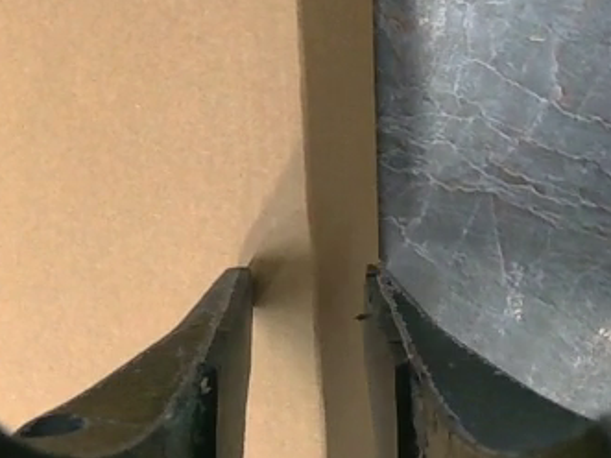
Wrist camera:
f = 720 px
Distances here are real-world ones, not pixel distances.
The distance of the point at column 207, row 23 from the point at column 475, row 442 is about 10 centimeters.
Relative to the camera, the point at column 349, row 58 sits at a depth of 14 centimeters.
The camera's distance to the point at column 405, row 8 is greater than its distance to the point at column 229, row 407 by 3 centimeters.
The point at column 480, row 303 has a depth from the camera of 16 centimeters.
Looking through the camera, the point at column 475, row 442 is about 6 centimeters away.
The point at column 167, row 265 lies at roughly 16 centimeters from the camera.
